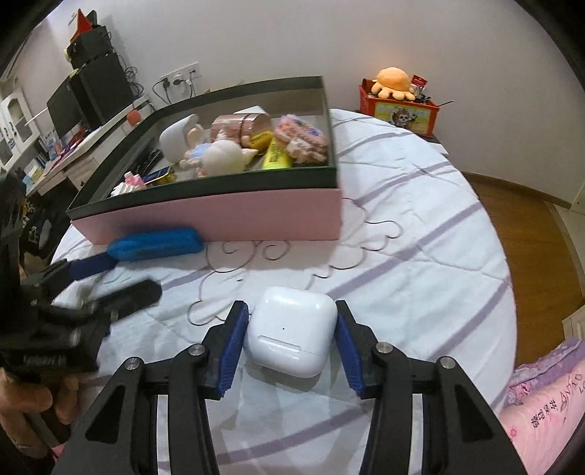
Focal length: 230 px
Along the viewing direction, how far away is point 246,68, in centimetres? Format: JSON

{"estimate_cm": 80.6}

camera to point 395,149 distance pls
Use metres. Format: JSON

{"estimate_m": 0.205}

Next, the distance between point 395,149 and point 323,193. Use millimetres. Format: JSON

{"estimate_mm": 147}

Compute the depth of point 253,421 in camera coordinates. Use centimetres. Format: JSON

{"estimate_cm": 9.5}

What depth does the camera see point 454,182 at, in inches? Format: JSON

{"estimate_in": 6.7}

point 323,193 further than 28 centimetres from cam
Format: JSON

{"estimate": false}

